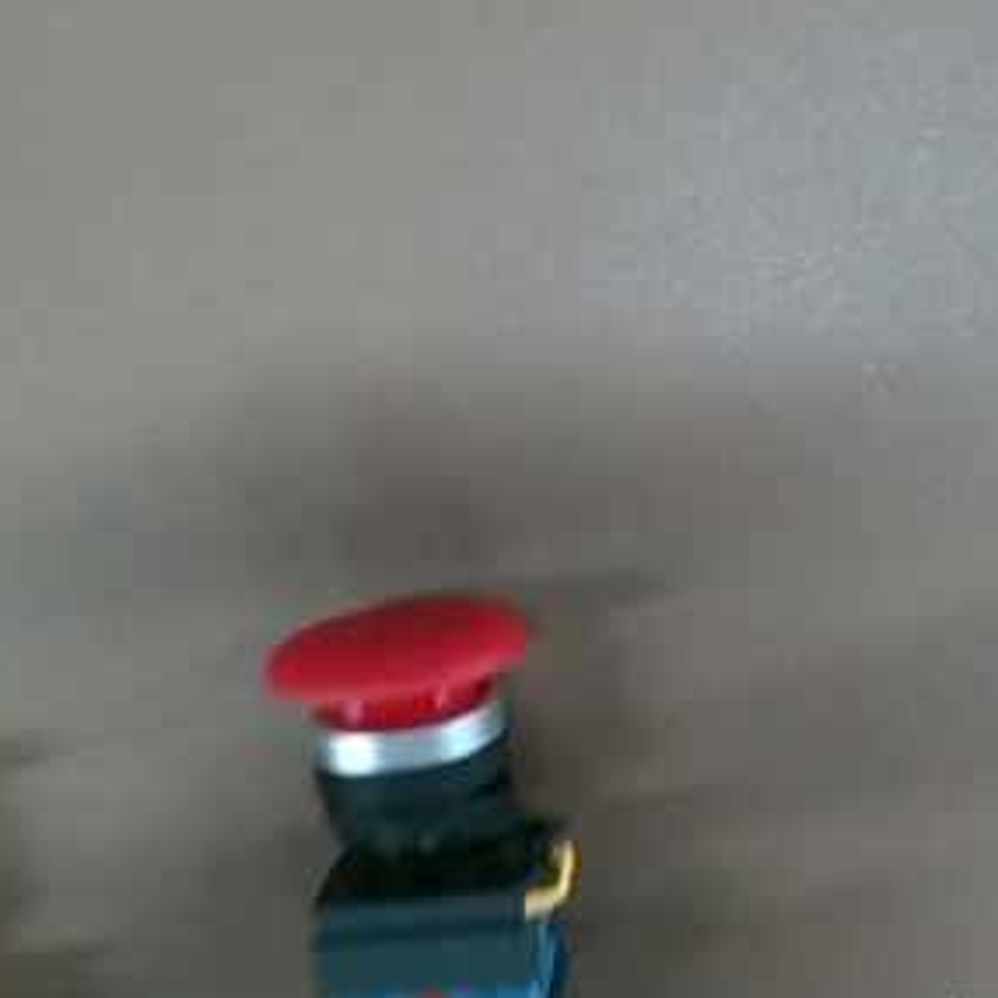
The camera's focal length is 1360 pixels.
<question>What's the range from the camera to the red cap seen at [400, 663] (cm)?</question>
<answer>20.2 centimetres</answer>
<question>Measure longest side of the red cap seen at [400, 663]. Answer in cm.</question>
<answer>3.7 centimetres</answer>
